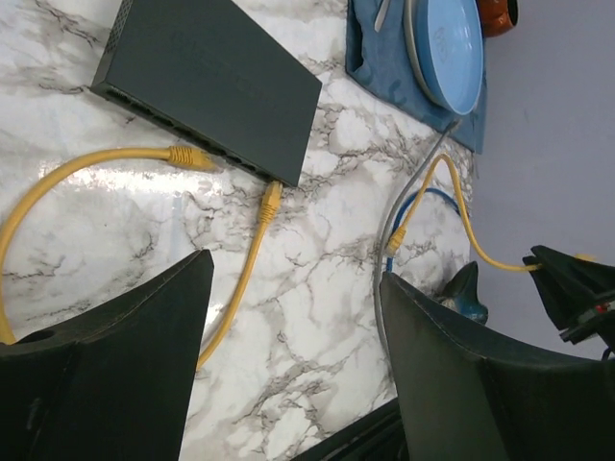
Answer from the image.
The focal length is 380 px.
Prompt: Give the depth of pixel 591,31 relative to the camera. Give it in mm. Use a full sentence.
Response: The distance between the lens and pixel 591,31 is 609 millimeters.

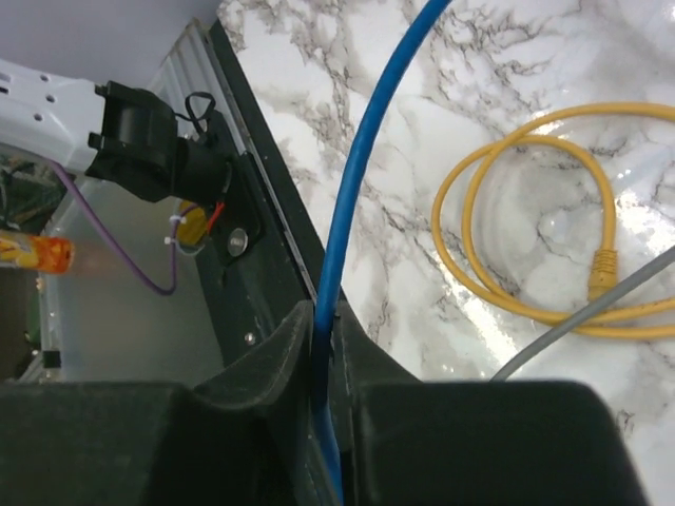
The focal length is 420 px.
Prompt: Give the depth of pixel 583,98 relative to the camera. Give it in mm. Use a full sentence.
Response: The distance between the lens and pixel 583,98 is 254 millimeters.

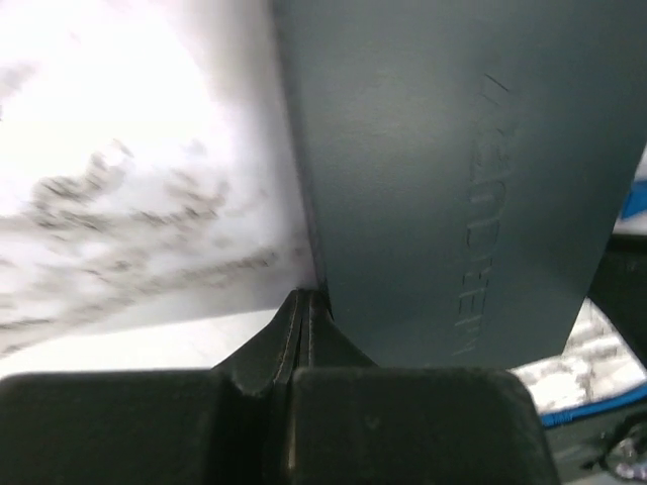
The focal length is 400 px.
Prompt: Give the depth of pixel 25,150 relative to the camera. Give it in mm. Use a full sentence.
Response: The distance between the lens and pixel 25,150 is 96 millimeters.

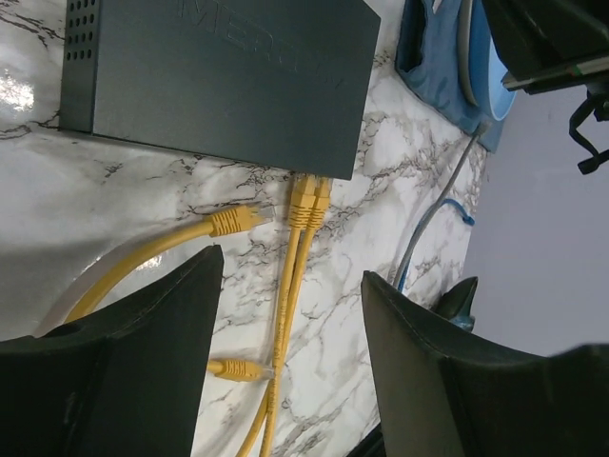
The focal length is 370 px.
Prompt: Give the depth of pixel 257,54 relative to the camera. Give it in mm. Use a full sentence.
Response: The distance between the lens and pixel 257,54 is 155 millimeters.

